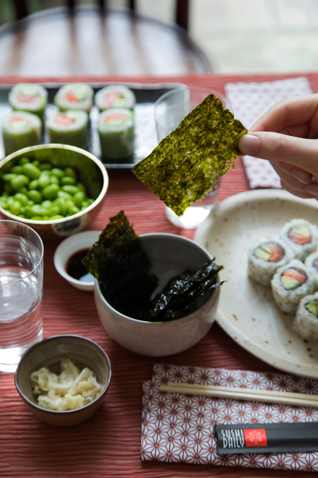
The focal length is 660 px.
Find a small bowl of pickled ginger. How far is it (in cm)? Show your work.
Position in the image: (63, 379)
Edge pixels: (22, 398), (108, 358)
Size in pixels = sqrt((108 - 22)**2 + (398 - 358)**2) = 95 px
Real size ~ 7.6 cm
Depth = focal length * real size / size in pixels = 660 * 7.6 / 95 = 52.8 cm
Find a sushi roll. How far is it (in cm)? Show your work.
Position in the image: (292, 285)
Edge pixels: (282, 310), (301, 262)
Size in pixels = sqrt((301 - 282)**2 + (310 - 262)**2) = 52 px
Real size ~ 4.8 cm
Depth = focal length * real size / size in pixels = 660 * 4.8 / 52 = 60.9 cm
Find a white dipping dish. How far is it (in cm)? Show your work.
Position in the image: (71, 250)
Edge pixels: (69, 283), (78, 232)
Size in pixels = sqrt((78 - 69)**2 + (283 - 232)**2) = 52 px
Real size ~ 5.0 cm
Depth = focal length * real size / size in pixels = 660 * 5.0 / 52 = 63.5 cm
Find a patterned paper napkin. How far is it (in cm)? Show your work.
Position in the image: (256, 107)
Edge pixels: (253, 189), (266, 81)
Size in pixels = sqrt((266 - 253)**2 + (189 - 81)**2) = 109 px
Real size ~ 13.2 cm
Depth = focal length * real size / size in pixels = 660 * 13.2 / 109 = 79.9 cm
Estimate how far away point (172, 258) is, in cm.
61.1
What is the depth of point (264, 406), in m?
0.548
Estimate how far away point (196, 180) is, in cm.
53.7
